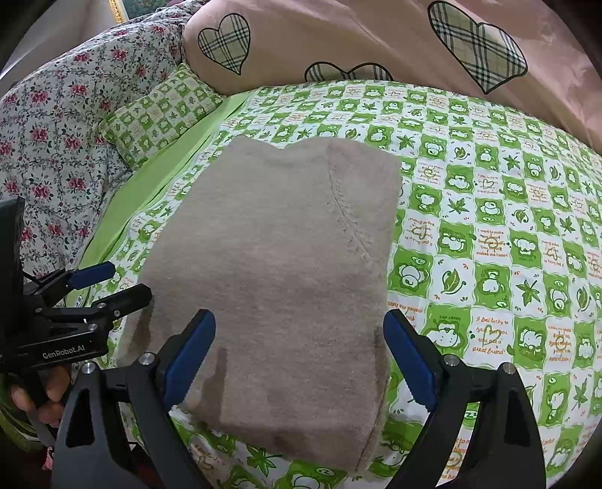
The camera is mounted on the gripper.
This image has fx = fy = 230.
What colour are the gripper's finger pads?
The gripper's finger pads are dark blue.
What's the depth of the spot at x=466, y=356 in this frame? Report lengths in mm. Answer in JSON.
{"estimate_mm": 122}
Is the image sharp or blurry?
Mostly sharp
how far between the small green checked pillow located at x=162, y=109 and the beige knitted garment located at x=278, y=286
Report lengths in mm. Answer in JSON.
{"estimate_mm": 654}
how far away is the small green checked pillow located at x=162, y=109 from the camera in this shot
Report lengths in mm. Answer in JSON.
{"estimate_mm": 485}
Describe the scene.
A folded piece of fabric lies on a bed covered with a patterned sheet, with black gripper jaws reaching in from the bottom edge. A small pillow and flower-print fabric are at the left, and fabric with large plaid hearts runs along the back. Part of a person's hand shows at the lower left beside another gripper.
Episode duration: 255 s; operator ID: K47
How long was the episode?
The episode lasted 255 s.
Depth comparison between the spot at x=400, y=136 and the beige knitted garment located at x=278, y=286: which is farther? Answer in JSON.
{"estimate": "spot at x=400, y=136"}
